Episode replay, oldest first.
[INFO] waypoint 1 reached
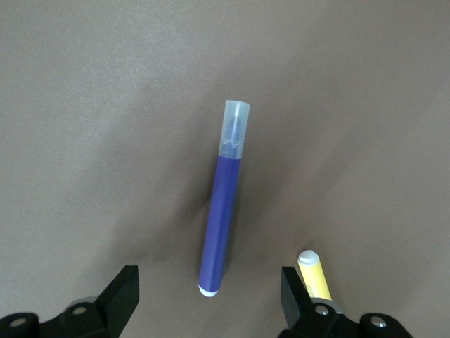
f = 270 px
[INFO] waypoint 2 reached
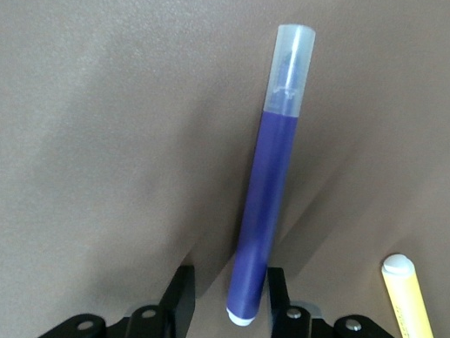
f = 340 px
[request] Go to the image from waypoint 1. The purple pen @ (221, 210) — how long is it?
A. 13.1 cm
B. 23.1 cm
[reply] A
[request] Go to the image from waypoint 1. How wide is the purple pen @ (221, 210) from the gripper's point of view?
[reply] 1.5 cm
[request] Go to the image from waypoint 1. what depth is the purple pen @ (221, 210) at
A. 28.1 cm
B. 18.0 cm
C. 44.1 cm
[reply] B
